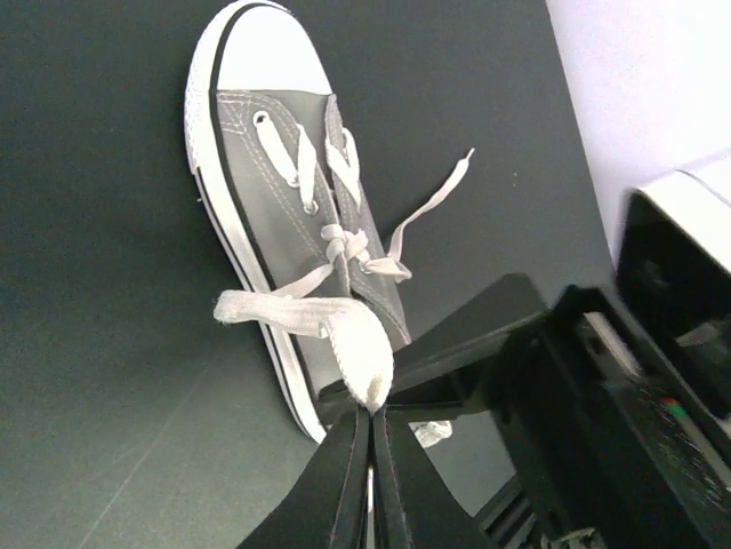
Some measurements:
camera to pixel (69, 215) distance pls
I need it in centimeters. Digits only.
19.5

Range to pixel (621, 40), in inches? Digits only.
24.5

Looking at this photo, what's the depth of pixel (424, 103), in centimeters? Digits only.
38.8

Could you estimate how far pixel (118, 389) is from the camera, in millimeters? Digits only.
199

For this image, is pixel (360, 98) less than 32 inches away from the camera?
yes

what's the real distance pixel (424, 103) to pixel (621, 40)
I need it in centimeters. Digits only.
42.8

